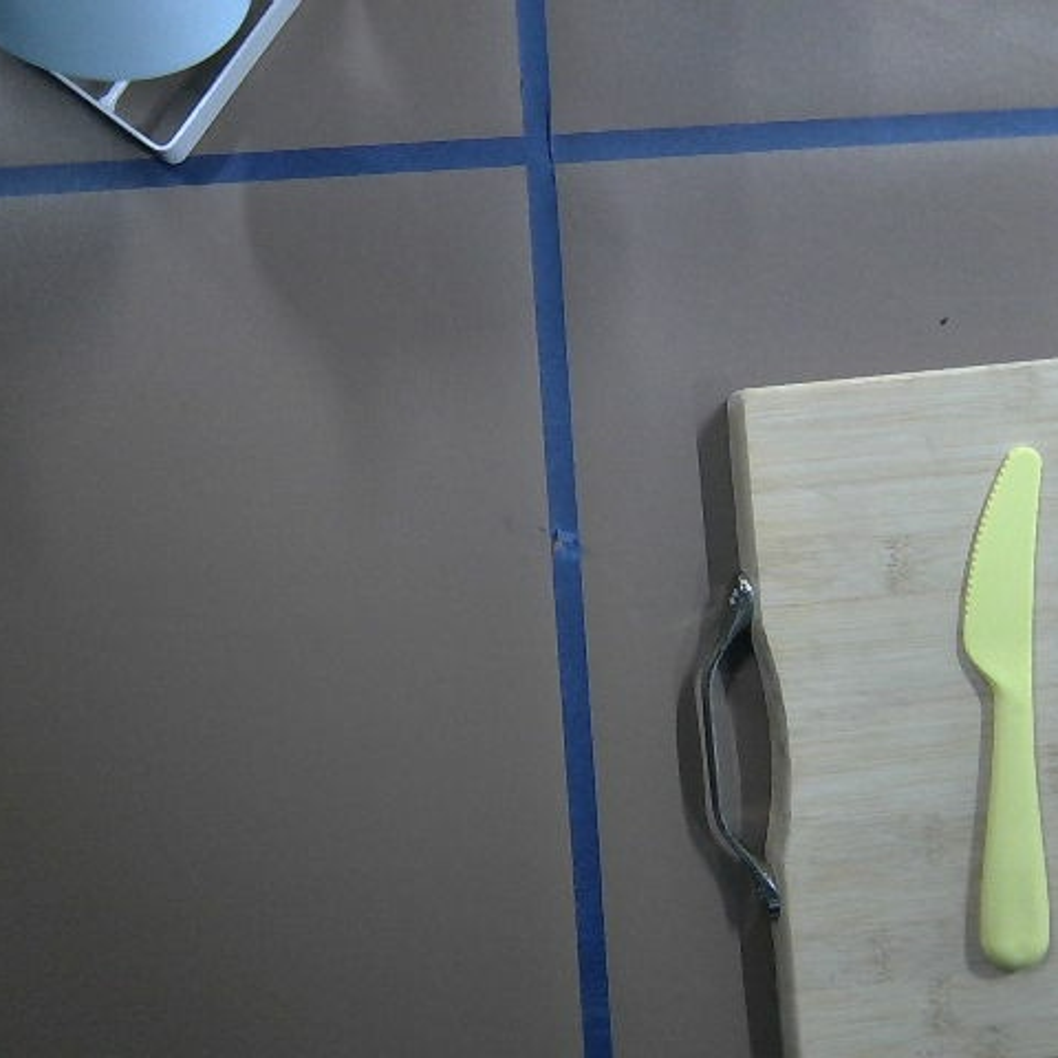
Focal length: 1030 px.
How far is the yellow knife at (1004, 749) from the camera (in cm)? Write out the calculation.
Real size ≈ 16.4 cm
Endpoints: (1000, 468), (1008, 968)
Size in the image = √((1008 − 1000)² + (968 − 468)²) = 500 px
Depth = focal length × real size / size in the image = 1030 × 16.4 / 500 = 33.8 cm
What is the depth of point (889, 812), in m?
0.337
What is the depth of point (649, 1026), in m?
0.350
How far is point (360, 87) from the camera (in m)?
0.341
